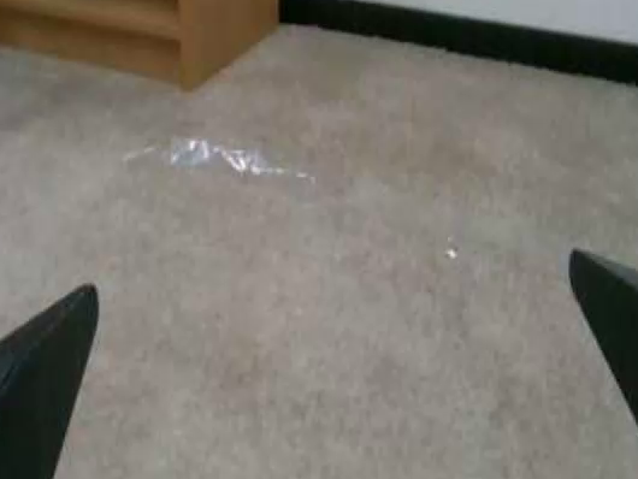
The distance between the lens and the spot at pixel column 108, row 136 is 72.2 cm.
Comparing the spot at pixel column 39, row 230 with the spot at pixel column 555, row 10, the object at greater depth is the spot at pixel column 555, row 10.
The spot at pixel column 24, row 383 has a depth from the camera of 9.2 cm.
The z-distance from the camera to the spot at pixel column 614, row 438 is 41.7 cm.
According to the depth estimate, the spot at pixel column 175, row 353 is 45.8 cm from the camera.
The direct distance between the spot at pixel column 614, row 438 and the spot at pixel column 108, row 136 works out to 58.8 cm.
